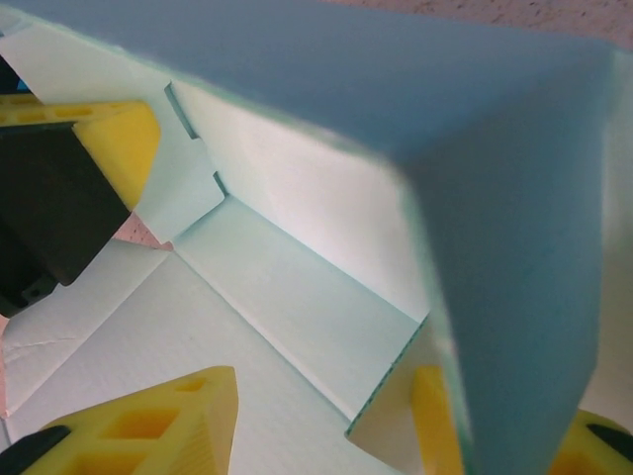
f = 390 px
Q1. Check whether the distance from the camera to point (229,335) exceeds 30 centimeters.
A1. no

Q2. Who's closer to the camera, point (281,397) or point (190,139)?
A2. point (281,397)

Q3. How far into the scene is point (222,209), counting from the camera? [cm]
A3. approximately 19.2 centimeters

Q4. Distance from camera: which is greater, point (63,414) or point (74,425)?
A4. point (63,414)

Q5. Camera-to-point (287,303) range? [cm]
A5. approximately 15.8 centimeters

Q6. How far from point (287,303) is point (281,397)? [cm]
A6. approximately 3.6 centimeters

